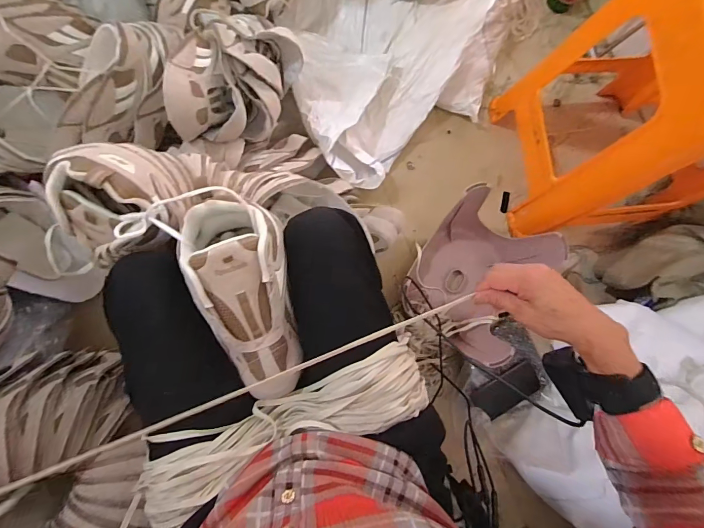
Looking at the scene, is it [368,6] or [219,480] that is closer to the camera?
[219,480]

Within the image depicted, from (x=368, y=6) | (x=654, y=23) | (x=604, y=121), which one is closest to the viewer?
(x=654, y=23)

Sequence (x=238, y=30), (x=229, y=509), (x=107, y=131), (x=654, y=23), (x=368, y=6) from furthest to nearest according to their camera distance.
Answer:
(x=368, y=6) → (x=238, y=30) → (x=107, y=131) → (x=654, y=23) → (x=229, y=509)

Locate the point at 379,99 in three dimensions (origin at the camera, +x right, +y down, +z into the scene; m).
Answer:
(0.068, -0.403, 0.915)

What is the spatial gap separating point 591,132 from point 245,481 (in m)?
1.158

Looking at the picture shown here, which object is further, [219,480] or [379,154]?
[379,154]

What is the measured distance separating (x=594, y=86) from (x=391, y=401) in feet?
3.537

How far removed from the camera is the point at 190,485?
1.320 feet

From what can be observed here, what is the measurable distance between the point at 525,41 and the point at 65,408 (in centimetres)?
131.7

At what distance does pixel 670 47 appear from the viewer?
0.525 m

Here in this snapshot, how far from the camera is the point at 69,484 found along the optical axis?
0.593 metres

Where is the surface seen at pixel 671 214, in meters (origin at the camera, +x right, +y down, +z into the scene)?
(0.757, -0.116, 0.858)

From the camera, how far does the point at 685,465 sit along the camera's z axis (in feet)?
0.931

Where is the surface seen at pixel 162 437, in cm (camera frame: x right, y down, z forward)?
(-21.7, 19.9, 41.8)

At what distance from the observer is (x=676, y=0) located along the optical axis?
1.690 feet

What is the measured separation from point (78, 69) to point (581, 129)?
1.193 metres

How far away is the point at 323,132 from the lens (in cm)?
81.1

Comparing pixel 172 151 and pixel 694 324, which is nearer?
pixel 172 151

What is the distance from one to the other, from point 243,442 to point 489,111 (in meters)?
0.957

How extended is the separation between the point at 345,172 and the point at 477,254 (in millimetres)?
373

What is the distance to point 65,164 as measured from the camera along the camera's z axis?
41.8 centimetres

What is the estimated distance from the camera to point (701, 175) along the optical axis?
31.70 inches

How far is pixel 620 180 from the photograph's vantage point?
0.657 meters
